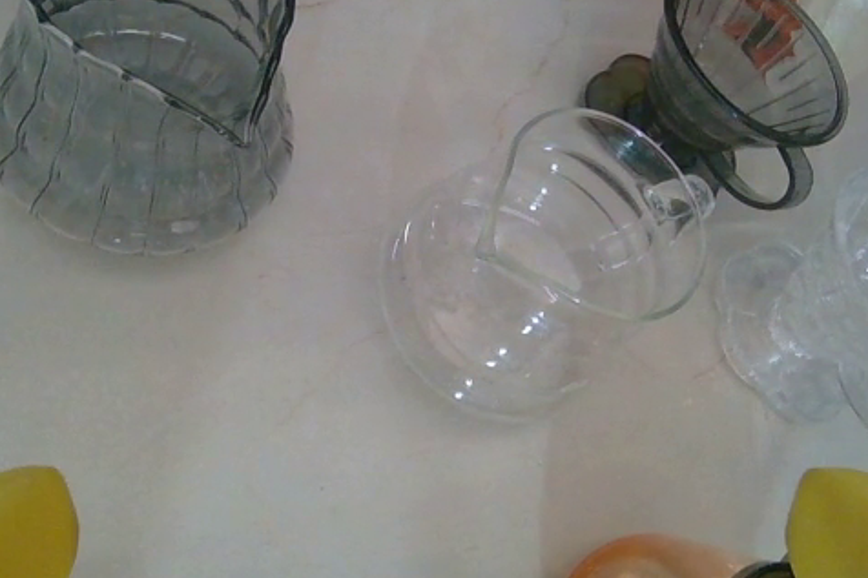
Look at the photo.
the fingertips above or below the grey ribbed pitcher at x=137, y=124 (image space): Below.
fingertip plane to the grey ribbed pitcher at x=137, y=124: 13.4cm.
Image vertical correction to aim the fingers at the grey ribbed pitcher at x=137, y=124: Up.
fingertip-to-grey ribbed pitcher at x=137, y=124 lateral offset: Left 8.6cm.
